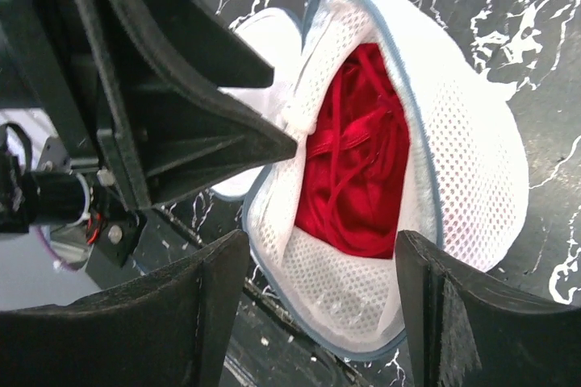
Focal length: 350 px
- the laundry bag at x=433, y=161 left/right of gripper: Right
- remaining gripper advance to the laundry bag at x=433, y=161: 2 cm
